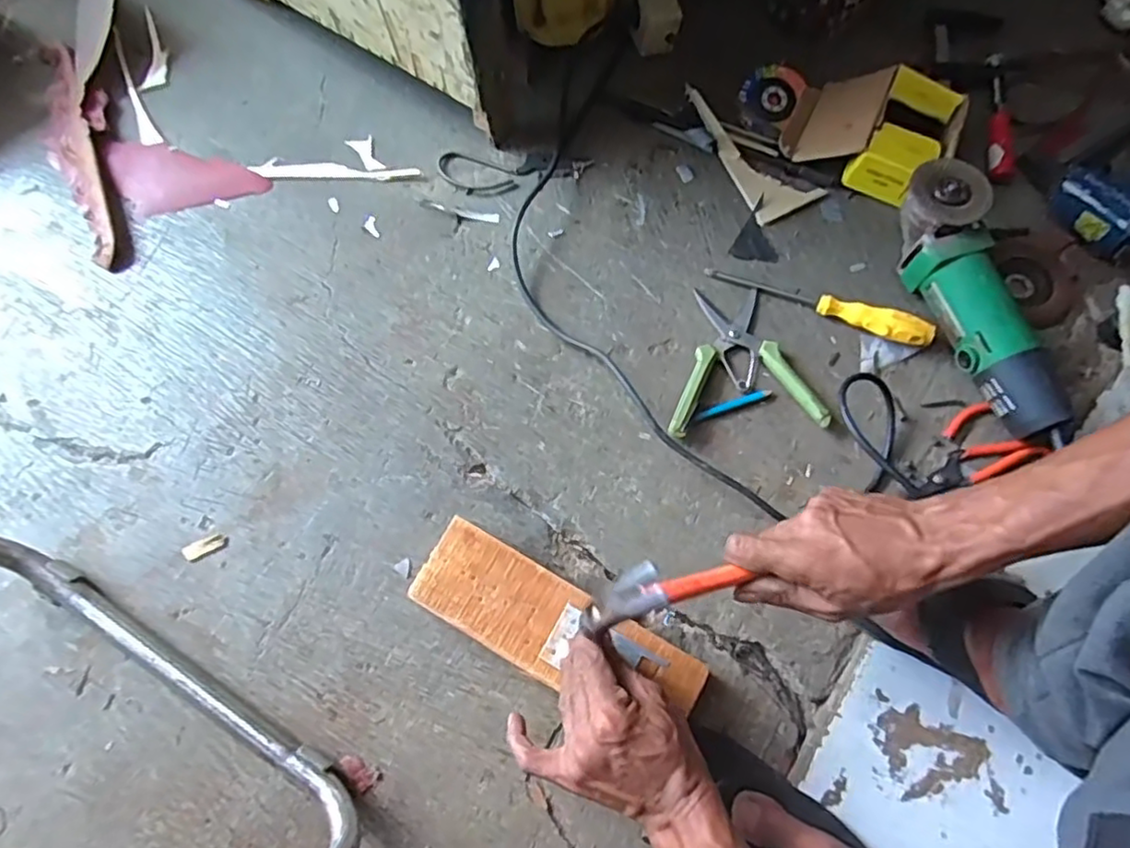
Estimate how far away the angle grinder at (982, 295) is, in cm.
61.3
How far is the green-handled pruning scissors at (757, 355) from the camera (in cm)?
62.9
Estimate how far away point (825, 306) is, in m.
0.64
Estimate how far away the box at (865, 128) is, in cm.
68.9
